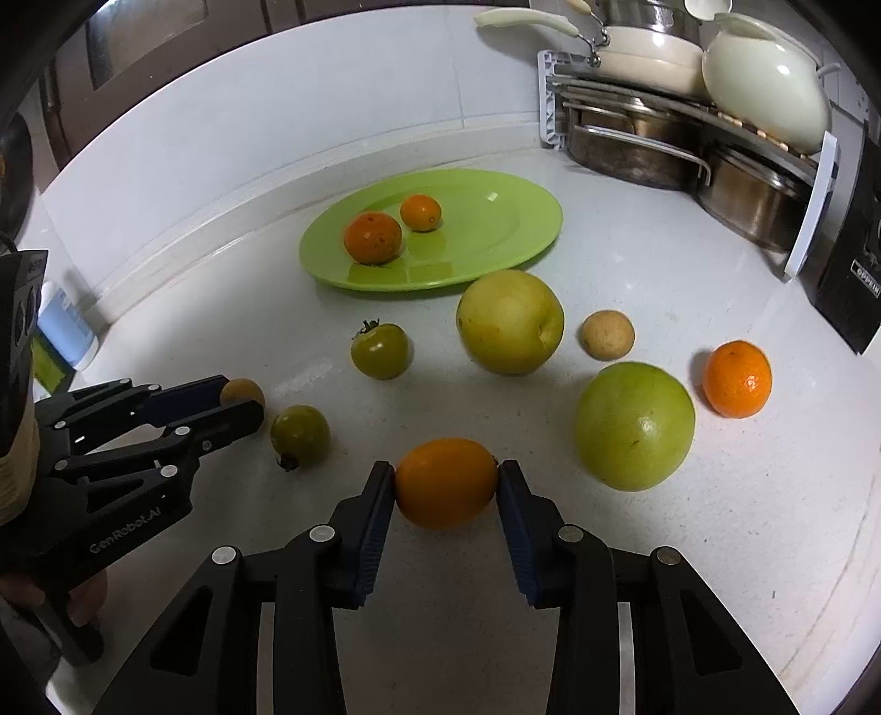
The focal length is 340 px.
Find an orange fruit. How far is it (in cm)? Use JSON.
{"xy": [445, 483], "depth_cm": 10.7}
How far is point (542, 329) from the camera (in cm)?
14.4
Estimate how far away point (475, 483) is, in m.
0.109
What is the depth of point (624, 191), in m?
0.313
